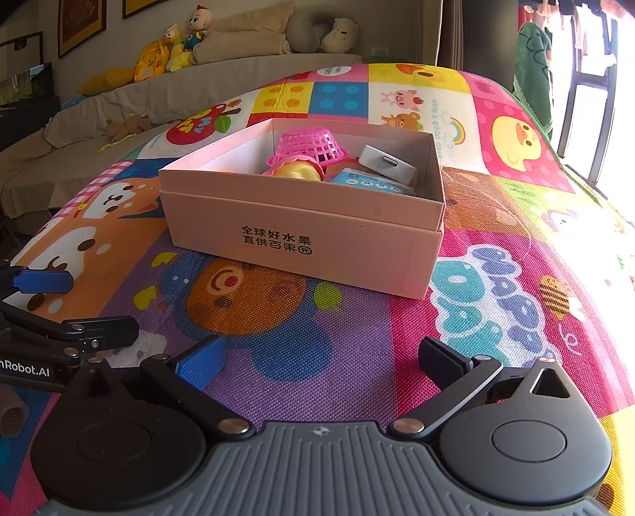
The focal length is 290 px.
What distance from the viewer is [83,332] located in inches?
4.01

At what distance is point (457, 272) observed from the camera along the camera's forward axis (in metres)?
0.205

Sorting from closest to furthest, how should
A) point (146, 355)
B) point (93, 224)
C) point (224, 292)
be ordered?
1. point (146, 355)
2. point (224, 292)
3. point (93, 224)

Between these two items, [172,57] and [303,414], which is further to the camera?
[172,57]

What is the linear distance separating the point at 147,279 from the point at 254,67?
120.2cm

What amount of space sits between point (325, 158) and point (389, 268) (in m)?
0.138

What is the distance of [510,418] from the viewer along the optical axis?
0.166 ft

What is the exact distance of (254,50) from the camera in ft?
3.283

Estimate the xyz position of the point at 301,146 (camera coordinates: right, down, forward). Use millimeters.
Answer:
(-18, -114, 262)

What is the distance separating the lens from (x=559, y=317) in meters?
0.165

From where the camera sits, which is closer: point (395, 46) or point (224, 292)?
point (224, 292)

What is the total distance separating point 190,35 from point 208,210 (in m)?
1.577

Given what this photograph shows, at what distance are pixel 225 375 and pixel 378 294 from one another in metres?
0.106

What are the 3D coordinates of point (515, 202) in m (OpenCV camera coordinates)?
(0.258, -0.087, 0.324)

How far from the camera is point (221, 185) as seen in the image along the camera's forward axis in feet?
0.584

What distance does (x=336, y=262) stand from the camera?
184 millimetres

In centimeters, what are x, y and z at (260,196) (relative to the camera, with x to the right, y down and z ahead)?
(-3.7, -4.3, 17.4)

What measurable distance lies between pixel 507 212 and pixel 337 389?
0.289m

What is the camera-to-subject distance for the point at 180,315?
17.1 centimetres

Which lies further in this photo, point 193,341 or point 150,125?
point 150,125

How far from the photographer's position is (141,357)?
14.3cm

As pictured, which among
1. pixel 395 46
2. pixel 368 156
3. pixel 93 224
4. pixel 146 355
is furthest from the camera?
pixel 395 46

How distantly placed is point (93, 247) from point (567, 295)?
441 mm
